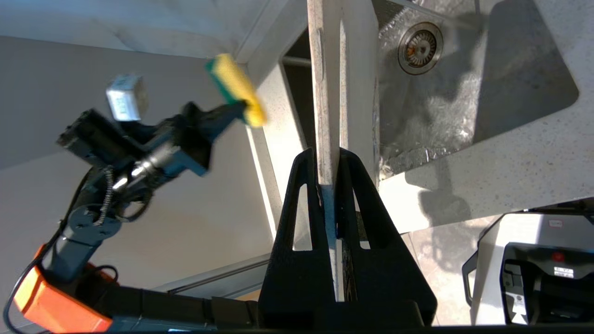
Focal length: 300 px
I need the actual distance from the spot at pixel (282, 27) to the spot at pixel (129, 33), not the on-screen one. Measure in centimetres. Roughly is fine. 37 cm.
Calculate the distance from the spot at pixel (474, 114) to the spot at pixel (111, 67). Measure in centimetres. Roughly is fine. 85 cm.
how far is the spot at pixel (560, 45) from the spot at pixel (533, 299) in real life
Measure in centimetres. Roughly is fine. 86 cm.
Is the spot at pixel (533, 299) more in the foreground than the spot at pixel (560, 45)? Return a boolean. False
Does the camera see the spot at pixel (474, 114) from a shorter distance than the spot at pixel (499, 300)? Return a boolean. True
depth of the spot at pixel (129, 33)
Measure in centimetres. Roughly is fine. 71 cm.
